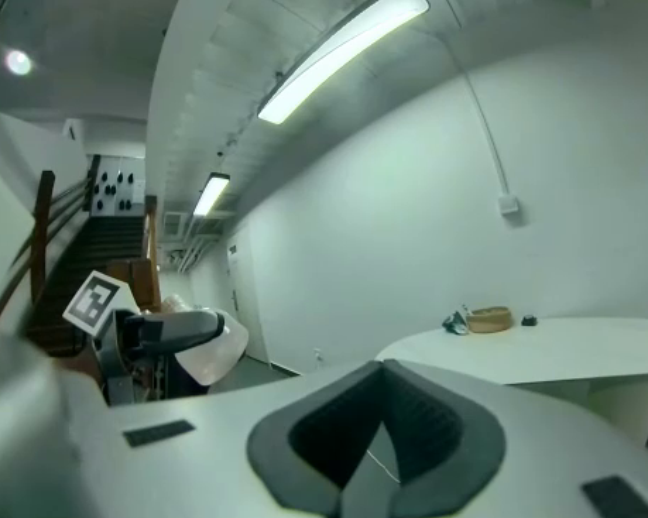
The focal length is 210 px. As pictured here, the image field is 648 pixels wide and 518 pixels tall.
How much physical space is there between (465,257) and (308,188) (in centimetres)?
150.6

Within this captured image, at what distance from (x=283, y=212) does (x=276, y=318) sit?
1262 mm

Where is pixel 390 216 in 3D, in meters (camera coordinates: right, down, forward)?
(0.419, -0.275, 1.303)

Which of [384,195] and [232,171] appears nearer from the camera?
[384,195]

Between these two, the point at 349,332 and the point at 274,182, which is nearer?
the point at 349,332

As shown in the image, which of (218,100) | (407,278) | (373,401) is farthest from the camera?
(218,100)

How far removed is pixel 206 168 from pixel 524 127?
3.085 m

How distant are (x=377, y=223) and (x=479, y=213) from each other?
2.161 ft

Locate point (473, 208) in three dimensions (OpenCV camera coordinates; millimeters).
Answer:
(754, -267, 896)

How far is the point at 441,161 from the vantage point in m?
1.011

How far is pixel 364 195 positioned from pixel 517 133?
102.4 cm

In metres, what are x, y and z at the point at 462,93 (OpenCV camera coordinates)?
(0.734, -0.965, 0.856)

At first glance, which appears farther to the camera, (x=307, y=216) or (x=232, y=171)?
(x=232, y=171)

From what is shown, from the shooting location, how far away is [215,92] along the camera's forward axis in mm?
1396

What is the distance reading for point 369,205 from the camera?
1433mm

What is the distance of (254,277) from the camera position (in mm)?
3026

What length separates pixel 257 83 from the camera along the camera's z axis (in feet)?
4.522

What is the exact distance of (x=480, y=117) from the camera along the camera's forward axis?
2.624 feet

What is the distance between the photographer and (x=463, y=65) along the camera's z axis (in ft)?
2.665

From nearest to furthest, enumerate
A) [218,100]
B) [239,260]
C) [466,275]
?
[466,275] → [218,100] → [239,260]

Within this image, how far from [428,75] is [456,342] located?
1.597 metres

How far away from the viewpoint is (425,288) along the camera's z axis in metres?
1.141

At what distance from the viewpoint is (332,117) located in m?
1.694
